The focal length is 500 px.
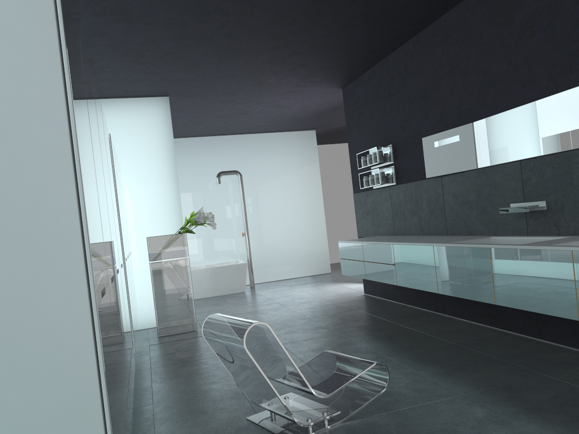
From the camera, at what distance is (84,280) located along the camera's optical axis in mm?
1893

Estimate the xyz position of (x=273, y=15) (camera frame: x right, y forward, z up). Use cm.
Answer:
(-17, 555, 235)

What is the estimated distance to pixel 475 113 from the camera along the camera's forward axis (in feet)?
18.8

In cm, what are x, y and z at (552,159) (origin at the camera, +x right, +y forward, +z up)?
(248, 473, 65)

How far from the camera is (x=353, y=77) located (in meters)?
8.44

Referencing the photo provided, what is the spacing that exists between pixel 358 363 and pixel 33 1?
3210 millimetres

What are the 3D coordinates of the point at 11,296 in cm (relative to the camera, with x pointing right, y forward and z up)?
(-101, 182, -25)

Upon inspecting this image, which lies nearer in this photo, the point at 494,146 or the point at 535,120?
the point at 535,120

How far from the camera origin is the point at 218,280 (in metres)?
11.2

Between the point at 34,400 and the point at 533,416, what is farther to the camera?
the point at 533,416

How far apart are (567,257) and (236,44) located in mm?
4535

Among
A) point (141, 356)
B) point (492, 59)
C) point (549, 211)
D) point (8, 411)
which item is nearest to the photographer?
point (8, 411)

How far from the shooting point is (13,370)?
182 cm

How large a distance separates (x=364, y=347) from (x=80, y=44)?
4281 millimetres

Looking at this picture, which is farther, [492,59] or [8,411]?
[492,59]

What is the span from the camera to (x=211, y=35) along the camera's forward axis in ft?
19.5

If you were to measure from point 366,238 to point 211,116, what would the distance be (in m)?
4.35

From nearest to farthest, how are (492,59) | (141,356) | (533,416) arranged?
1. (533,416)
2. (492,59)
3. (141,356)

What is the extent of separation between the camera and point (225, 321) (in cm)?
354

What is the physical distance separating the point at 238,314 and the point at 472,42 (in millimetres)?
5473

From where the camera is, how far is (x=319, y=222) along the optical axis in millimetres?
13109

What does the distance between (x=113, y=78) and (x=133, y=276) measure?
2.84 meters

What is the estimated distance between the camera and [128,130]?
8134mm
